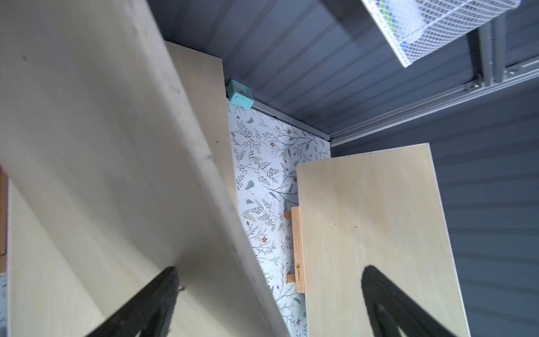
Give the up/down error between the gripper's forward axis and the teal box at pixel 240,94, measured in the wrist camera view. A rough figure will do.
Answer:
Should be 3 centimetres up.
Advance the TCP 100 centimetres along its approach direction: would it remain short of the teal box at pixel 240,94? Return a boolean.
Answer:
False
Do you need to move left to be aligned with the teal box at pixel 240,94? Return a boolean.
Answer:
True
